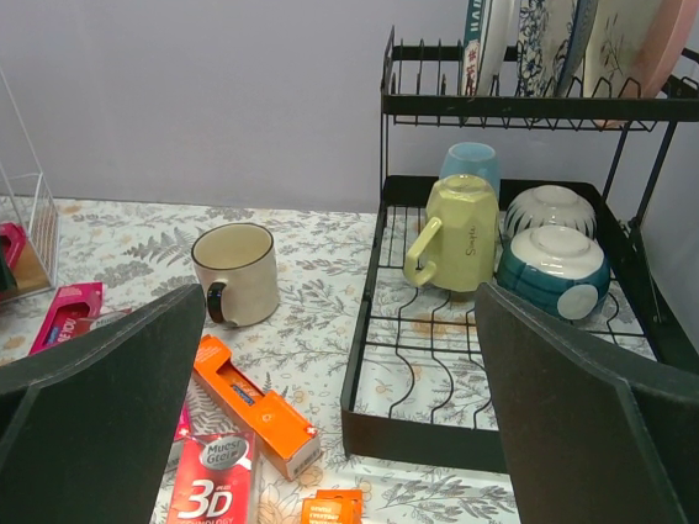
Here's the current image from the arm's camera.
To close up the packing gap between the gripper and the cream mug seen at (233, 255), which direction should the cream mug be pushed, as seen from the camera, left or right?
Right
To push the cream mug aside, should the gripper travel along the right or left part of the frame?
Left
